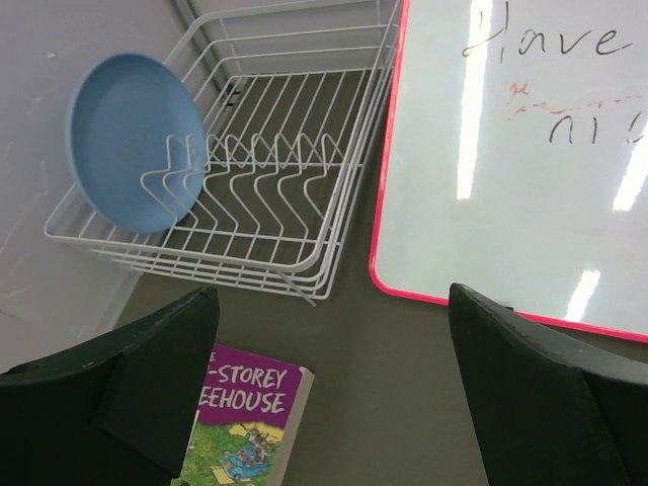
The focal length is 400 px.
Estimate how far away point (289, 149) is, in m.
0.532
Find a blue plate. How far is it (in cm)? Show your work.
Position in the image: (129, 103)
Edges: (136, 54), (136, 231)
Apparent size = 231 - 54 = 177 px
True size ≈ 19.3 cm
Distance = focal length * true size / apparent size = 400 * 19.3 / 177 = 43.6 cm
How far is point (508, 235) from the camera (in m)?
0.328
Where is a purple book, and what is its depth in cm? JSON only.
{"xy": [255, 395], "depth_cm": 34.8}
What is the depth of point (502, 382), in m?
0.100
